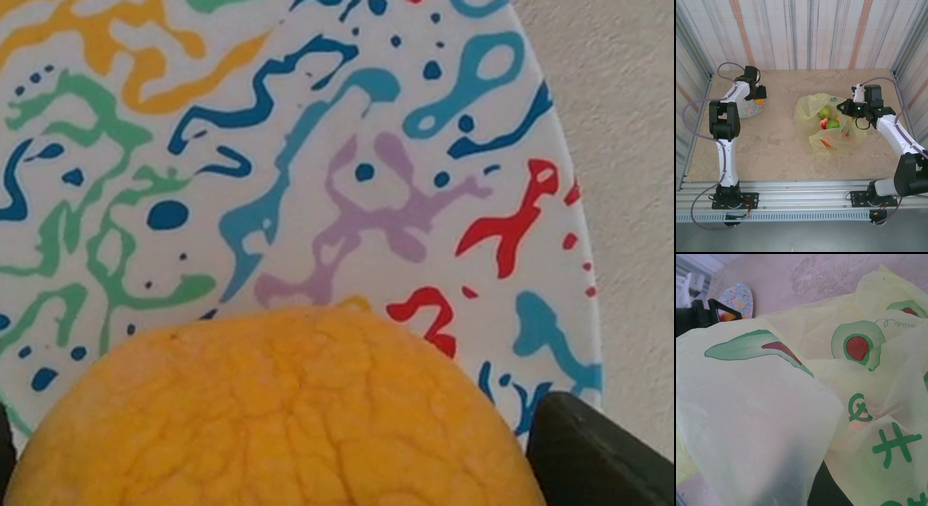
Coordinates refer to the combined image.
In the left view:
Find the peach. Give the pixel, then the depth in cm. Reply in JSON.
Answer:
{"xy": [277, 485], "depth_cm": 7.3}

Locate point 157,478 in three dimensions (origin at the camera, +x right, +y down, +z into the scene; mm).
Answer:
(-17, 21, 73)

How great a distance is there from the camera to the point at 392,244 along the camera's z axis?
11.9 cm

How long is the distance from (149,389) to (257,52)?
0.185 ft

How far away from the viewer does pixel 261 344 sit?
0.086 meters

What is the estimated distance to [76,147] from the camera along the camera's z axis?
111 millimetres

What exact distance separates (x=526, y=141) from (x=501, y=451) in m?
0.050

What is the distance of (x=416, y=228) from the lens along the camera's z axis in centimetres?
11.9

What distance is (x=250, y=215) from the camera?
0.380 ft

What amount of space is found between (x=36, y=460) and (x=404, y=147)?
68 mm

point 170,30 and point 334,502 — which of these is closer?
point 334,502

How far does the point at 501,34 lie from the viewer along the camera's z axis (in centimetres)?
11.1

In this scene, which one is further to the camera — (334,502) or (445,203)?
(445,203)

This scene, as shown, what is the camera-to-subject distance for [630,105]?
0.424 feet

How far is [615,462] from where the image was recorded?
8.0cm

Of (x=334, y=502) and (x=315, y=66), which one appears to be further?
(x=315, y=66)

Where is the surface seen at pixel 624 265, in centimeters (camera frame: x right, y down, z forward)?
(4.8, 0.2, 13.2)
